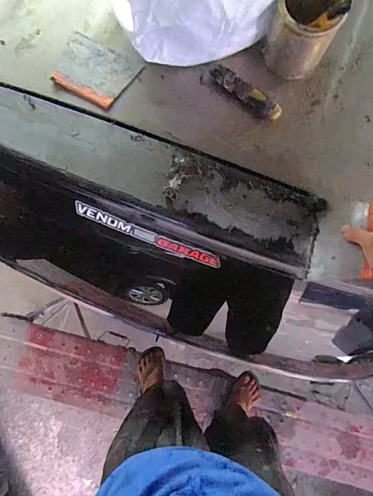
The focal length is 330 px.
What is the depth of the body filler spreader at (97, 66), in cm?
59.5
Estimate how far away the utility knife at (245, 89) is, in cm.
56.1
